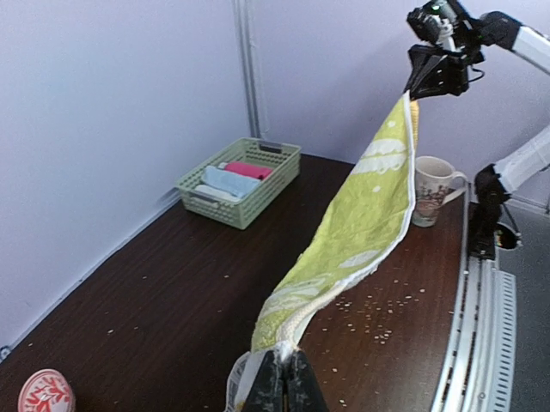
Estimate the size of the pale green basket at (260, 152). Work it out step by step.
True size ~ 31.4 cm
Edge pixels: (198, 213), (294, 145)
Size in the image = sqrt((294 - 198)**2 + (213 - 145)**2) = 118 px
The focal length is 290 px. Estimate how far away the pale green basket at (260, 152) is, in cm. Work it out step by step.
Depth = focal length * true size / size in the image = 290 * 31.4 / 118 = 77.2 cm
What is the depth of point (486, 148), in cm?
65.2
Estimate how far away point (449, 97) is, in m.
0.639
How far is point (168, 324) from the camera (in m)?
0.456
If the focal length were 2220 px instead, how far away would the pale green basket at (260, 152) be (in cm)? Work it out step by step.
Depth = focal length * true size / size in the image = 2220 * 31.4 / 118 = 590.7 cm
